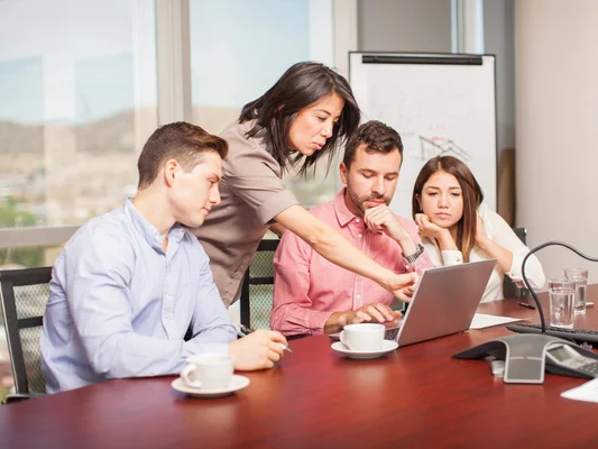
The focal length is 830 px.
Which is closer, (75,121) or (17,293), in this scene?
(17,293)

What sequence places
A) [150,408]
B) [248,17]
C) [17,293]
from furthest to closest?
[248,17] > [17,293] > [150,408]

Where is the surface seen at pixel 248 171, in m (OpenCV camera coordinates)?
(-0.14, -0.15, 2.27)

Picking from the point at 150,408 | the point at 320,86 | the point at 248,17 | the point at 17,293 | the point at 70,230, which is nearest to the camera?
the point at 150,408

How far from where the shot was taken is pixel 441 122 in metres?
4.37

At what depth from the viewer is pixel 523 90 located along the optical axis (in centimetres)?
454

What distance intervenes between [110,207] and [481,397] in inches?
101

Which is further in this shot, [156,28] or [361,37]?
[361,37]

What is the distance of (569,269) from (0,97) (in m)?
2.24

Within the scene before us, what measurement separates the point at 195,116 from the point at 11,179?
0.98 metres

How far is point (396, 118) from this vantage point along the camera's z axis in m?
4.31

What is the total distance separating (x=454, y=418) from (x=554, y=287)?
2.96 ft

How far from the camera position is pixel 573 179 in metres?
4.30

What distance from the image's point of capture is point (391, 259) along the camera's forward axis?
262 cm

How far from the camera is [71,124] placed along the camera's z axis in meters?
3.50

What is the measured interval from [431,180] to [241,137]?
94cm

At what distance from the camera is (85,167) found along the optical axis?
356 cm

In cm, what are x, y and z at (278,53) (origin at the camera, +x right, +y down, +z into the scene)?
(-10, -88, 427)

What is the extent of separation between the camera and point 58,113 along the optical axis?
11.4ft

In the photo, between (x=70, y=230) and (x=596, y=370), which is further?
(x=70, y=230)

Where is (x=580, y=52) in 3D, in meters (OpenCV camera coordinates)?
(1.45, -0.89, 4.26)

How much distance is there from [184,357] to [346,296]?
3.45 ft

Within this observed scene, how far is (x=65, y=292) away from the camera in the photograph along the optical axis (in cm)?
174
